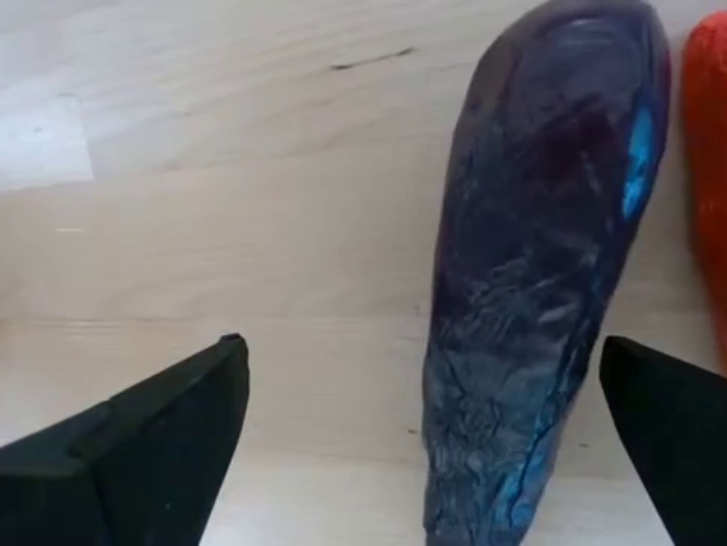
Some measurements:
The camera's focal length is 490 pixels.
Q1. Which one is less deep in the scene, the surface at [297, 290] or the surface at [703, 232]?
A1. surface at [703, 232]

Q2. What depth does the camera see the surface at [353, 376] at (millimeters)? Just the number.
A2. 146

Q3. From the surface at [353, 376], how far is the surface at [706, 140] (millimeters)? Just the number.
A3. 105

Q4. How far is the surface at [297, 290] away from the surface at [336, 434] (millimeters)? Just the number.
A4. 48

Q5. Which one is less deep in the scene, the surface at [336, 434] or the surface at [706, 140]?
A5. surface at [706, 140]

